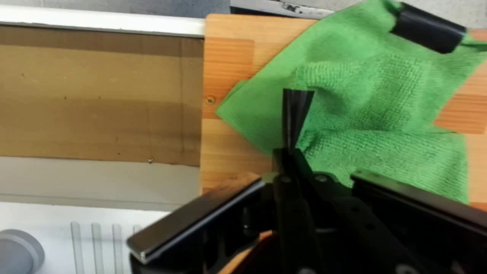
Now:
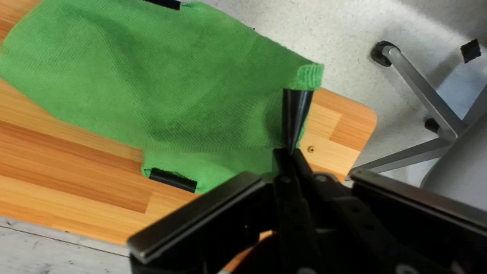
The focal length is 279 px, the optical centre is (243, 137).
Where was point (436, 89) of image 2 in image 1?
out of view
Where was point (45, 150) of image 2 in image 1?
hidden
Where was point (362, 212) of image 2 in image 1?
on the gripper
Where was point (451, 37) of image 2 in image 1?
out of view
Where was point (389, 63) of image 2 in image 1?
out of view
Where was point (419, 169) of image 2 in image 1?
out of view
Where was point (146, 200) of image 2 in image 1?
hidden
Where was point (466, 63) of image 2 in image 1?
out of view
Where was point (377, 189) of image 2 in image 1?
on the gripper
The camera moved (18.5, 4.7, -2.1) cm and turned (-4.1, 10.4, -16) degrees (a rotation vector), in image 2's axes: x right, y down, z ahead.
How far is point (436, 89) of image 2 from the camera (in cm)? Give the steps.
Match in image 1: out of view, so can't triangulate
Depth ≈ 94.0 cm
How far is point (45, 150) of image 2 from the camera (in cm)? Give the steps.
Match in image 1: hidden, so can't triangulate
Depth ≈ 27.6 cm
